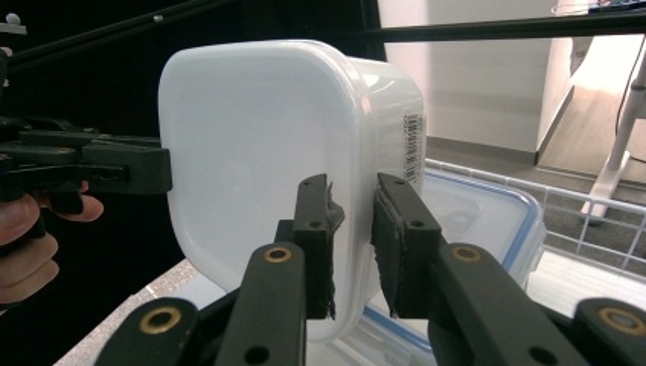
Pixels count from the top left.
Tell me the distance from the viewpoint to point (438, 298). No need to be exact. 3 in.
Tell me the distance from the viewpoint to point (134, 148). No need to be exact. 7 in.
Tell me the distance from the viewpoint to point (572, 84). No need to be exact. 77 in.
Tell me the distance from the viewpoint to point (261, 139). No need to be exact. 5 in.
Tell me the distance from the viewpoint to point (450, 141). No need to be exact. 72 in.
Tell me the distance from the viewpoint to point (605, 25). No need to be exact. 29 in.
